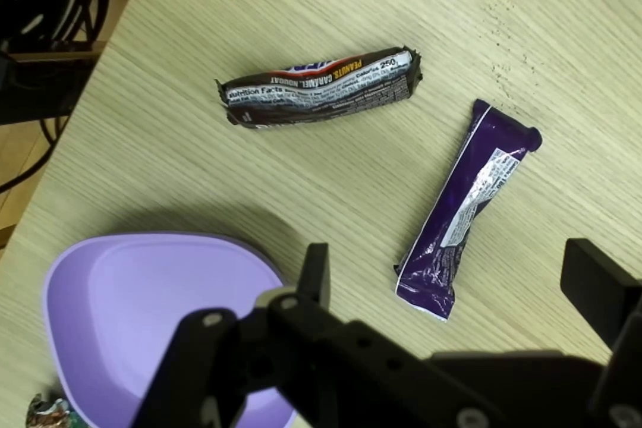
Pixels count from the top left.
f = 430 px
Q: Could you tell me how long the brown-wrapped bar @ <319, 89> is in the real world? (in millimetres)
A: That's around 121mm.
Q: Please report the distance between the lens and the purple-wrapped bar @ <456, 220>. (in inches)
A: Looks like 10.8in.
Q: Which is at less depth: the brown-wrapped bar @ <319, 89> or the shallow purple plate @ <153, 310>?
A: Should be the brown-wrapped bar.
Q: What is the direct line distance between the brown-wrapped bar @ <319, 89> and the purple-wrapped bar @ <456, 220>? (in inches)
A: Straight line: 4.7in.
